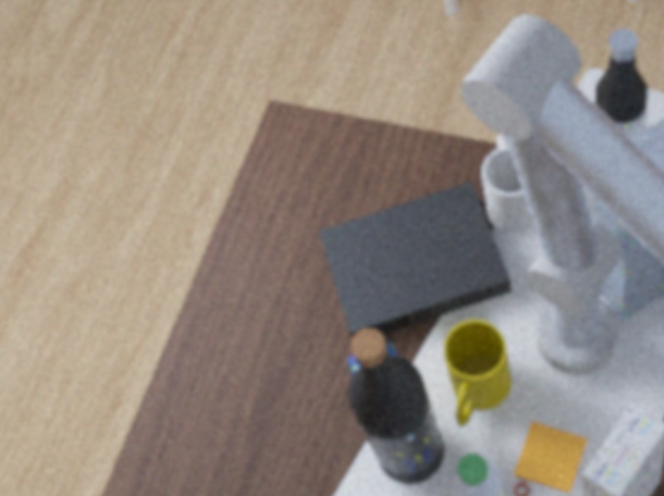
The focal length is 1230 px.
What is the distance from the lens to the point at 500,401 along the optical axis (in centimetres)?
135.0

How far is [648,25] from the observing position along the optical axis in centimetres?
247.1

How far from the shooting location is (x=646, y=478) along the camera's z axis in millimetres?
1188

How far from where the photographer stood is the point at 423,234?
1.44 metres

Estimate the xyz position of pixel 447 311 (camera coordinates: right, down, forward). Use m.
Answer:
(0.135, 0.073, 1.415)

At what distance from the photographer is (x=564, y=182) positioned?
1.06m

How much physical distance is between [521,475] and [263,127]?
1.877ft

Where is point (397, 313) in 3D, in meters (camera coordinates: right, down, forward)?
(0.076, 0.075, 1.396)

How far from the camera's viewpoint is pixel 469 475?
3.920ft

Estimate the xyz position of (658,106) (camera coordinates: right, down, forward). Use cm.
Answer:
(40.6, -17.7, 149.9)

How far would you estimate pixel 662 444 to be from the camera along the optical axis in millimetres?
1164

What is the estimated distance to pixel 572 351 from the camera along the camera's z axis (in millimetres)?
1334

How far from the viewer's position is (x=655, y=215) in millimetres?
964
